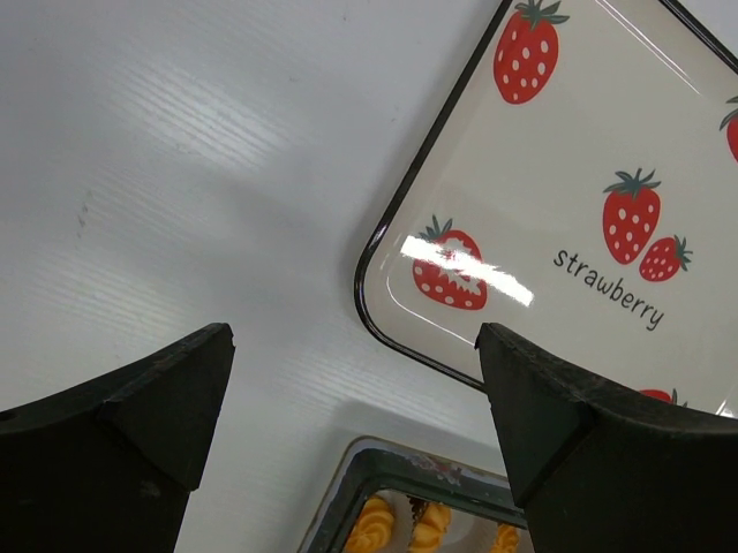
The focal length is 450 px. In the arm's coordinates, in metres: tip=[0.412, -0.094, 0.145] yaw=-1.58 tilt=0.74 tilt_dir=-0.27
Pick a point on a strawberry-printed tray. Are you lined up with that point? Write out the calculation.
Strawberry-printed tray: at (562, 210)
Going straight down, the gripper lands at: (314, 273)
Offset right in the picture ~ 0.163 m
Offset up in the picture ~ 0.035 m
Picture right, in the arm's axes = (cos(yaw), sin(yaw)) = (cos(-1.58), sin(-1.58)) = (-0.009, -1.000)
Picture up, in the arm's axes = (-sin(yaw), cos(yaw)) = (1.000, -0.009)
Move = offset right * picture right + offset up * picture up = 0.163 * (-0.009, -1.000) + 0.035 * (1.000, -0.009) = (0.034, -0.163) m
Goal = tip + move = (0.412, -0.094) + (0.034, -0.163) = (0.446, -0.257) m
Length of the move = sqrt(0.034**2 + (-0.163)**2) = 0.167 m
Lined up (within 0.02 m)? 0.167 >= 0.02, so no
